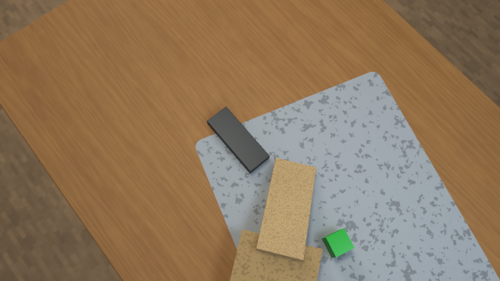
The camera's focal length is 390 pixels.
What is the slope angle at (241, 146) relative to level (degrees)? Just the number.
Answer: 0
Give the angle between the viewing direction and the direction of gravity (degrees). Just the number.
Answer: 18
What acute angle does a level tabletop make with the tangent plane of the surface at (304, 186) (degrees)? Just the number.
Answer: 18
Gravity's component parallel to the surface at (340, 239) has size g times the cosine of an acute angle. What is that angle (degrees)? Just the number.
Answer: 90
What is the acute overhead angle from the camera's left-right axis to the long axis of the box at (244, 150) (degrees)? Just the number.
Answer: 50
